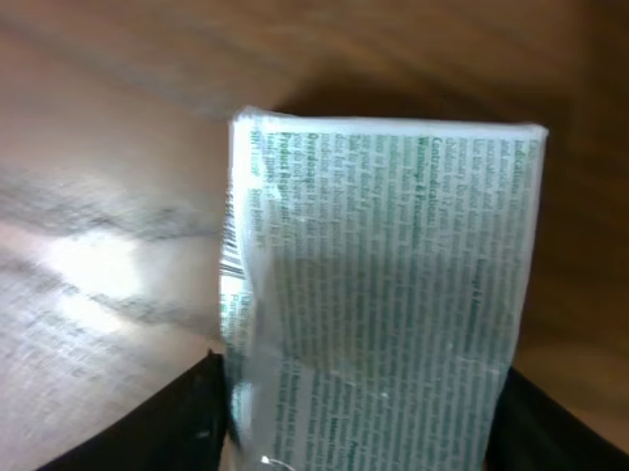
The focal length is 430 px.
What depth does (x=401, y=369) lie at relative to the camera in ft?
0.26

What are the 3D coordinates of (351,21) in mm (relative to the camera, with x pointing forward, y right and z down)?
(86, 8, -44)

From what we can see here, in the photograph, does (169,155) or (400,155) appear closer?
(400,155)

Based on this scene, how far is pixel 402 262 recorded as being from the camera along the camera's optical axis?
75 millimetres

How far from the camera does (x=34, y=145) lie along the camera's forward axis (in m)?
0.10

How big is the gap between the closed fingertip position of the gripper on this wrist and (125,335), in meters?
0.06

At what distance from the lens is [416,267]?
0.07m

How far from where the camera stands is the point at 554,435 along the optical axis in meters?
0.06

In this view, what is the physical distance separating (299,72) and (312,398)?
0.07 meters

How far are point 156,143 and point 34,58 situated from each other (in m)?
0.03

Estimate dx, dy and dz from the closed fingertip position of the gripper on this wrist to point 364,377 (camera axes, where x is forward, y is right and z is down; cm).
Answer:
(-1.5, 0.1, -0.8)

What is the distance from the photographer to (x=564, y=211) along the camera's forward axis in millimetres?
93

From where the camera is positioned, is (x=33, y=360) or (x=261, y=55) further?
(x=33, y=360)

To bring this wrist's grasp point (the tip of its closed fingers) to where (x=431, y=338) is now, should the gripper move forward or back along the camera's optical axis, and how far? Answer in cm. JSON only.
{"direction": "back", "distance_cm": 1.8}

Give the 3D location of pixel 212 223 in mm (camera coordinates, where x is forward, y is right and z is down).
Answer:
(99, -23, -3)

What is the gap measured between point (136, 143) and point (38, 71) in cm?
2.3

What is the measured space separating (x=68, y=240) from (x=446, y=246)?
0.08 meters

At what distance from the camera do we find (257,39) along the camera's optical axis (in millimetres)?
88

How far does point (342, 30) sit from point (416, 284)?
54mm

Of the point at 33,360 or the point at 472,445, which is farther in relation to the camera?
the point at 33,360

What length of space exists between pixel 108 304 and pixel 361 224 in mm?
68

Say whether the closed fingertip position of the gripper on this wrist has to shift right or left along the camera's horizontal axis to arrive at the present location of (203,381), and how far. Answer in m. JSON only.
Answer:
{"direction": "left", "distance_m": 0.029}

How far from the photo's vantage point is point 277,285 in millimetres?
79

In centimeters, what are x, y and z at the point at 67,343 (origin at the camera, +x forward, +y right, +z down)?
(10.9, -6.0, 2.6)

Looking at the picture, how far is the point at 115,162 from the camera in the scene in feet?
0.32
